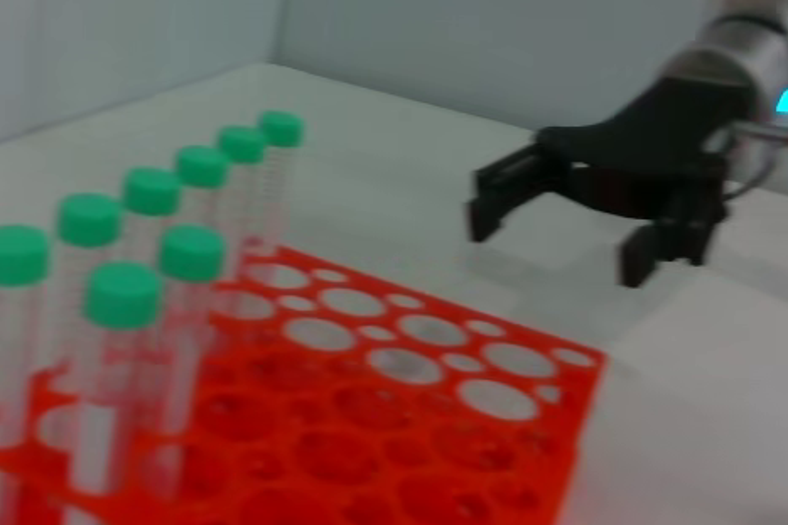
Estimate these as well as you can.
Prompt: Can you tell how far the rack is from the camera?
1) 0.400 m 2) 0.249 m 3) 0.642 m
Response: 1) 0.400 m

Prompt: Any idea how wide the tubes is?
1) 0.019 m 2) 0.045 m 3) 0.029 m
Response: 1) 0.019 m

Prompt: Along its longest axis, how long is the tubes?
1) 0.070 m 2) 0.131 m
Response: 1) 0.070 m

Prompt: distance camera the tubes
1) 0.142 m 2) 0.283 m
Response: 2) 0.283 m

